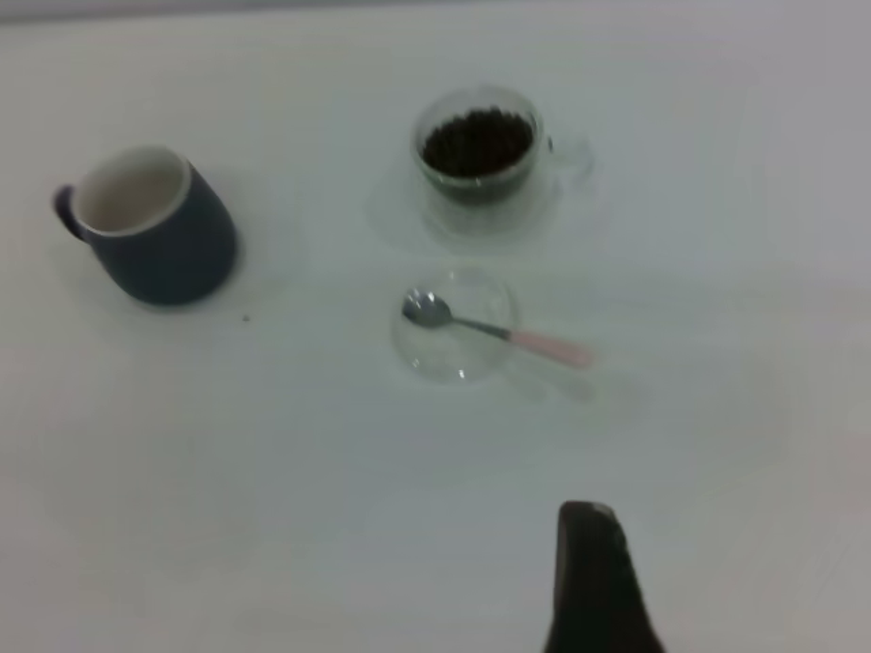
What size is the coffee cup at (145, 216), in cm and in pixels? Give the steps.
True span: about 11.0 cm
Endpoints: (102, 163), (207, 293)
Span in pixels = sqrt((207 - 102)^2 + (293 - 163)^2) = 167 px
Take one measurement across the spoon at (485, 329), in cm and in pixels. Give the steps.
True span: about 13.2 cm
Endpoints: (403, 302), (589, 364)
Span in pixels = sqrt((589 - 403)^2 + (364 - 302)^2) = 196 px
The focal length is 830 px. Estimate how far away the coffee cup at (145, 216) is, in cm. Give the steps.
Depth = focal length * true span / span in pixels = 830 * 11.0 / 167 = 54.7 cm
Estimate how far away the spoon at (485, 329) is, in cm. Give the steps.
Depth = focal length * true span / span in pixels = 830 * 13.2 / 196 = 55.9 cm
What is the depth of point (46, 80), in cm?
74.4
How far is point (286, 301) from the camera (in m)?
0.58
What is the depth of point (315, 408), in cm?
54.0
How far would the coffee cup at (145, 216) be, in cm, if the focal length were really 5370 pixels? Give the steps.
Depth = focal length * true span / span in pixels = 5370 * 11.0 / 167 = 353.7 cm
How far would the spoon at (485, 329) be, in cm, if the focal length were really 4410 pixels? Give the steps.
Depth = focal length * true span / span in pixels = 4410 * 13.2 / 196 = 297.0 cm
